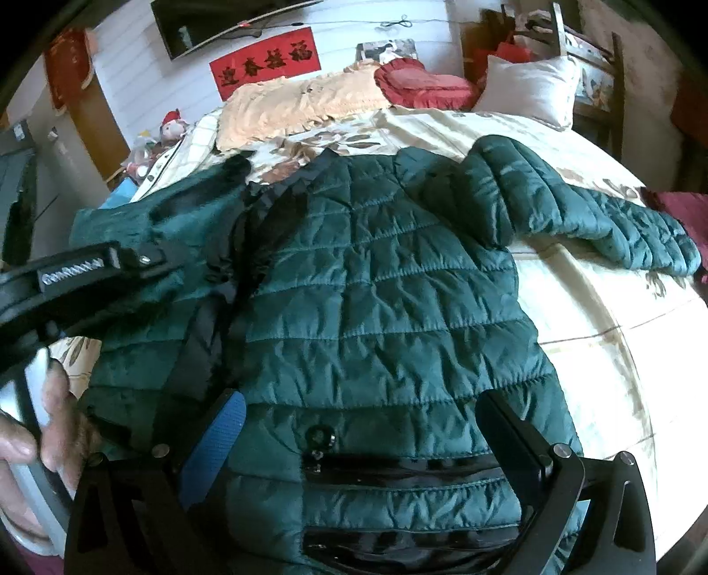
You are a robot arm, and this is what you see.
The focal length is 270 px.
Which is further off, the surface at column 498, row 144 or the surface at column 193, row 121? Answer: the surface at column 193, row 121
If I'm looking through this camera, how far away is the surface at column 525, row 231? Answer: 162 mm
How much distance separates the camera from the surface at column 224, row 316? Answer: 199 mm
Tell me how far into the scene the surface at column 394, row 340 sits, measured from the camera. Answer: 162 mm
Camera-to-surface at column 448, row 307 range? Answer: 169 mm
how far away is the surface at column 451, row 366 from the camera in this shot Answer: 144 mm
